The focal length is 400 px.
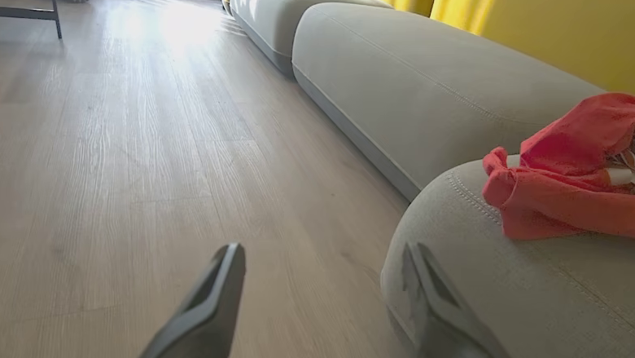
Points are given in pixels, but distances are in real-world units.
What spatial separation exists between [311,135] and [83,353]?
947mm

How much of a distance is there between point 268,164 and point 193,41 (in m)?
1.389

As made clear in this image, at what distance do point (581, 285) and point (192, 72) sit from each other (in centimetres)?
174.7

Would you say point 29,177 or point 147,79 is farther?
point 147,79

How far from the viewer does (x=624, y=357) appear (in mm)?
311

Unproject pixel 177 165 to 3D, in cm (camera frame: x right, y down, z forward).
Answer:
(-38.4, -3.6, 110.7)

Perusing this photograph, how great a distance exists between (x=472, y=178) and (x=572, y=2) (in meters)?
1.010

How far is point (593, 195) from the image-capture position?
1.172 ft

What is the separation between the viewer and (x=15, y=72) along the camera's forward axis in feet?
5.110

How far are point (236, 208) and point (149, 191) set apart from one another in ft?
0.716

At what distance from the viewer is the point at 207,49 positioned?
2.134 meters

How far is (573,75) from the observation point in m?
1.145

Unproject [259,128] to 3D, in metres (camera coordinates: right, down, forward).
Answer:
(-0.198, -0.169, 1.372)

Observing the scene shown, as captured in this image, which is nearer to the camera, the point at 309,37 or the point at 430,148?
the point at 430,148

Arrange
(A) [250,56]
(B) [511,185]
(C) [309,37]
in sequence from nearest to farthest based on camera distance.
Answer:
1. (B) [511,185]
2. (C) [309,37]
3. (A) [250,56]

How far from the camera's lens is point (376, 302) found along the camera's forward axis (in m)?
0.749

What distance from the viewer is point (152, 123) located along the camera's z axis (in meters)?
1.305

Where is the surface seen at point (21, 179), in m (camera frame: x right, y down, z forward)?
(-0.710, 0.001, 0.968)

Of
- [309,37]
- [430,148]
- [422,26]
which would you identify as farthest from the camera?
[309,37]

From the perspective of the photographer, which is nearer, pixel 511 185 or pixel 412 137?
pixel 511 185

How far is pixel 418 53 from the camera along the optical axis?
1.037 meters

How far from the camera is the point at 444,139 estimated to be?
844mm

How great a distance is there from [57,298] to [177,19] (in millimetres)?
2414
